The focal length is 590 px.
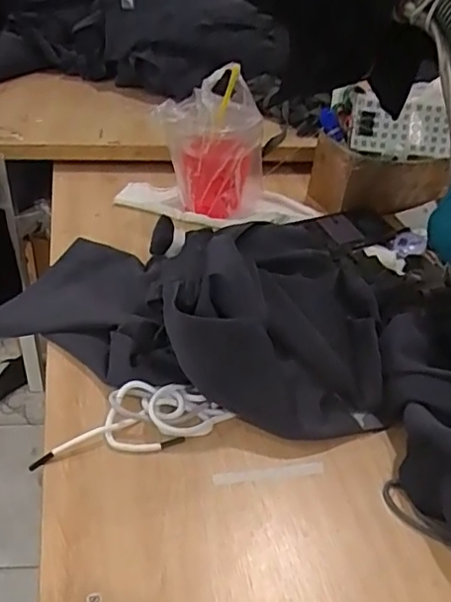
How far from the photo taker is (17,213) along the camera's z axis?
50.88 inches

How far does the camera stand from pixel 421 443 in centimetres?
49.0

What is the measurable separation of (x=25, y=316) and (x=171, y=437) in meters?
0.245

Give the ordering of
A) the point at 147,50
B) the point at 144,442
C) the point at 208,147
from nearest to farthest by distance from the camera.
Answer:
the point at 144,442, the point at 208,147, the point at 147,50

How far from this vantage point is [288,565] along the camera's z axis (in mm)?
439

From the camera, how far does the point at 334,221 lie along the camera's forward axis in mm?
867

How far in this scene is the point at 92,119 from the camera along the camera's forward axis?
1.022 meters

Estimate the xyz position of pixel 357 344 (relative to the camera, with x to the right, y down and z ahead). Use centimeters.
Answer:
(13.1, 4.3, 59.9)

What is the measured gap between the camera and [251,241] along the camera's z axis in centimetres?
64.1

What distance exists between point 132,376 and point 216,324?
0.104 m

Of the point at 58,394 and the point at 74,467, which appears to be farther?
the point at 58,394

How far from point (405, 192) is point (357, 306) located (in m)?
0.314

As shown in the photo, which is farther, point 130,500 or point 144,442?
point 144,442

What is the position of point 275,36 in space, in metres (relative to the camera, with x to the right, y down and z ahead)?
(0.096, -0.514, 1.196)

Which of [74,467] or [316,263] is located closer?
[74,467]

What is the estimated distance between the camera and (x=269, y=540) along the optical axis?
0.458 metres

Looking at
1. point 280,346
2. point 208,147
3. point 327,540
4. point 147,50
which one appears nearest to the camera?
point 327,540

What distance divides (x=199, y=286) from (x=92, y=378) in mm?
145

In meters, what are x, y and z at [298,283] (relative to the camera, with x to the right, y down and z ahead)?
(0.072, -0.017, 0.600)

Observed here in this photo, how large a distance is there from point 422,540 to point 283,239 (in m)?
0.331

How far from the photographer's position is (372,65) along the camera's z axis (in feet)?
2.413

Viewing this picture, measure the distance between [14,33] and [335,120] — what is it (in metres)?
0.813

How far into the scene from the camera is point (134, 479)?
1.631 ft
